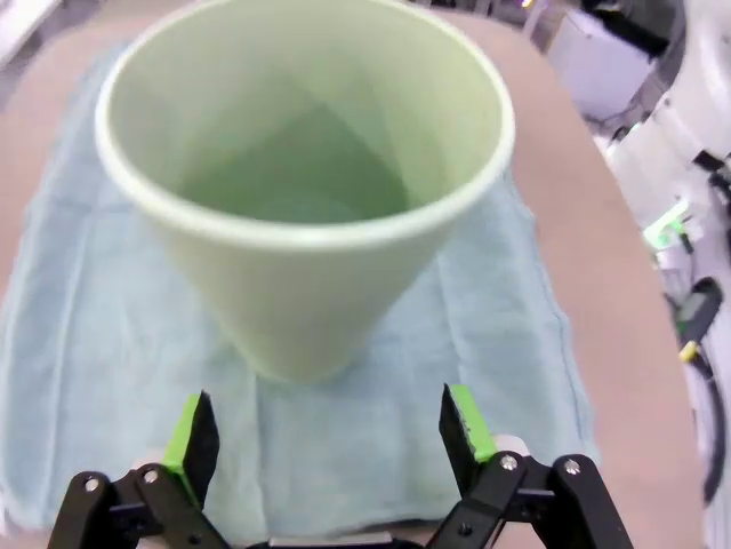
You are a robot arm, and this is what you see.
Judging by eye, the surface at (601, 80) is 1569 millimeters from the camera.
In camera coordinates, the surface at (556, 229) has a depth of 285 millimeters.
The camera sees the surface at (214, 494) at a depth of 169 millimeters.
Seen from the camera, the surface at (298, 483) lies at a depth of 179 millimeters.
Measured from the camera, the closer of the surface at (129, 500) and the surface at (299, 353) is the surface at (129, 500).
The image puts the surface at (419, 119) at a depth of 116 millimeters.
The actual distance between the surface at (299, 353) and the surface at (601, 80) is close to 2102 millimeters.
